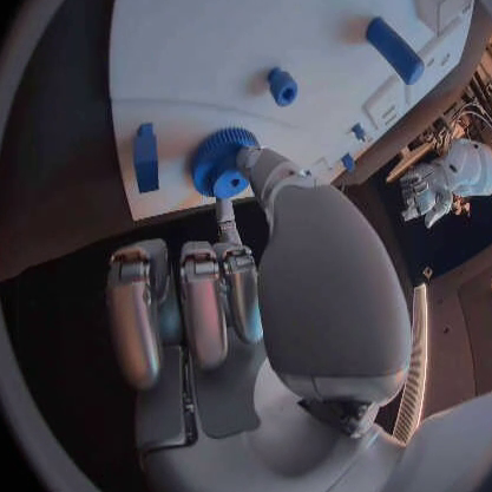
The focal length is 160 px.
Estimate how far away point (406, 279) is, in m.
1.659
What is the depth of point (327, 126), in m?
0.159
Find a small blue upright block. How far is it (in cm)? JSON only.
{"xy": [146, 156], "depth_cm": 6.2}
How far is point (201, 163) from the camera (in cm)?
11.1
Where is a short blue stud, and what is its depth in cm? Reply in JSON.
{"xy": [282, 85], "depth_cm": 6.6}
